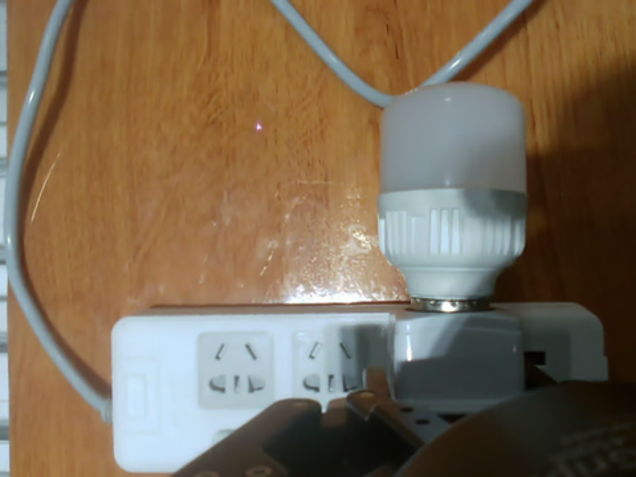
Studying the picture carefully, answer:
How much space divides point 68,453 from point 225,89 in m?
0.20

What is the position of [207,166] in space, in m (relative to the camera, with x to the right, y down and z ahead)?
(-0.055, -0.036, 0.302)

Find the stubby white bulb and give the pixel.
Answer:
[453,146]

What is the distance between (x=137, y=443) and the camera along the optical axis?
27.1 centimetres

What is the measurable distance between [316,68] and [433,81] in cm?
6.6

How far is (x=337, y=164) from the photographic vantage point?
11.54 inches

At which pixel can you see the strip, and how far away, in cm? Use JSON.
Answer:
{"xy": [221, 380], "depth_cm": 26.6}

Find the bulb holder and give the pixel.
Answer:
[456,362]

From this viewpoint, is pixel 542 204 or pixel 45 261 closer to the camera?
pixel 542 204

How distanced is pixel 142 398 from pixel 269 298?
7.3cm

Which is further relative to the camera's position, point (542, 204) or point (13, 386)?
point (13, 386)

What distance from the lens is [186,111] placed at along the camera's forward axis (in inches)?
11.94

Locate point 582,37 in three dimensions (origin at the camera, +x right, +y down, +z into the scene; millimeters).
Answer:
(125, -95, 279)

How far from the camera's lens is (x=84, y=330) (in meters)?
0.31

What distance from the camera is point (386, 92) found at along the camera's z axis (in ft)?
0.95

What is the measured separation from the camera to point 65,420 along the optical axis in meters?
0.31

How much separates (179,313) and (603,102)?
22.0 centimetres

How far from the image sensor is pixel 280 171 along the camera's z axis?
29.7 centimetres

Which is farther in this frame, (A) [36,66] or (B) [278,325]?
(A) [36,66]

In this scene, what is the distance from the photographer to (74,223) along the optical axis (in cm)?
31.0
